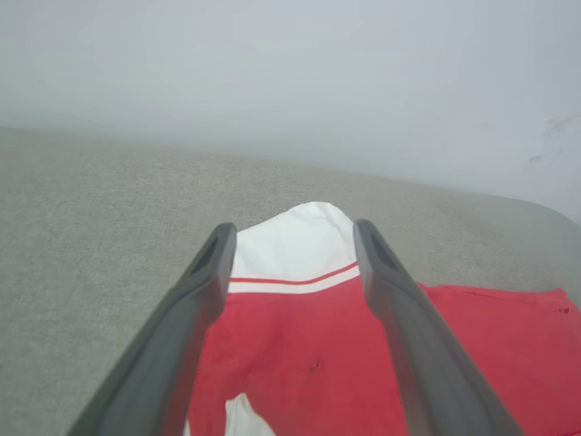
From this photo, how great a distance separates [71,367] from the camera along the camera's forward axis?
0.201 m

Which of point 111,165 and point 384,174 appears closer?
point 111,165

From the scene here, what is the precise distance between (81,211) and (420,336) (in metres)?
0.324

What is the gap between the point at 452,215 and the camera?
0.433 meters

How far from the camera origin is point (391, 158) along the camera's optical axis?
647 millimetres

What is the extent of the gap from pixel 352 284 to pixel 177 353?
24.3 centimetres

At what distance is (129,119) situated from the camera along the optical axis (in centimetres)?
52.8

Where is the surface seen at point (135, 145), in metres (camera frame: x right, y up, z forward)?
(-0.206, 0.097, 0.401)

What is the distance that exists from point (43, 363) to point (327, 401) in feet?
0.636

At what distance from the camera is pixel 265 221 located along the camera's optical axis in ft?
1.043

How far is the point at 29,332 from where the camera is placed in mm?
210

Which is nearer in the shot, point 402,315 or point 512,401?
point 402,315

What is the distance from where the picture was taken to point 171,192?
0.337 meters

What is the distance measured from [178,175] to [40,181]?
13.3 cm

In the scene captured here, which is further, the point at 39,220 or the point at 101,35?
the point at 101,35

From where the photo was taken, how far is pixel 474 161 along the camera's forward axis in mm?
678

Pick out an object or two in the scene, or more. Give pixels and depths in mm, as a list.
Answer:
- jersey (525, 355): 281 mm

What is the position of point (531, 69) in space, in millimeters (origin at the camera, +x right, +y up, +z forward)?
(470, 290, 528)
